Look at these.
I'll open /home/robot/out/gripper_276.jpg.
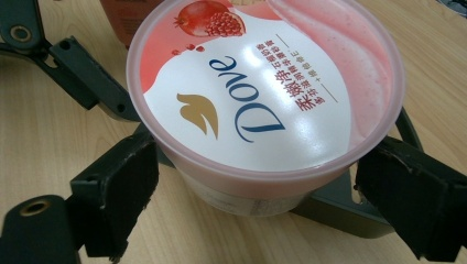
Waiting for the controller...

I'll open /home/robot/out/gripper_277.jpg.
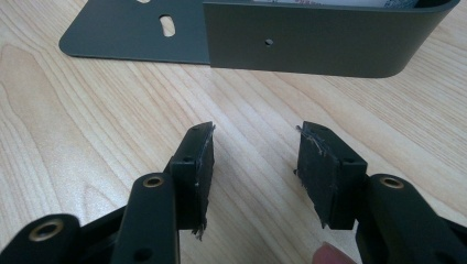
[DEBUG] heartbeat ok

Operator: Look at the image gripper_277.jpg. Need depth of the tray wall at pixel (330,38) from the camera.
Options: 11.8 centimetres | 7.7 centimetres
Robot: 11.8 centimetres
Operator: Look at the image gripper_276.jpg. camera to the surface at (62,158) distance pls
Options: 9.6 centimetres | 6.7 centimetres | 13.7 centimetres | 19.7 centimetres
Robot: 19.7 centimetres
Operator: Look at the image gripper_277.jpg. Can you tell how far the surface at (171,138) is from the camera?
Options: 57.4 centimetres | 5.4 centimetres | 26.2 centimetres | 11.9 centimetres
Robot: 11.9 centimetres
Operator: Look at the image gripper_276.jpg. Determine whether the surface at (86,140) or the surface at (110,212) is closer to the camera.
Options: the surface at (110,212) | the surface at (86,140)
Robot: the surface at (110,212)
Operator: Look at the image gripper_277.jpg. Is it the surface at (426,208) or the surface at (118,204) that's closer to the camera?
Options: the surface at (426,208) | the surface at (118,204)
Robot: the surface at (426,208)
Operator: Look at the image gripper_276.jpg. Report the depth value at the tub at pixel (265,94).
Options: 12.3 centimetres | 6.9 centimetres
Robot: 6.9 centimetres
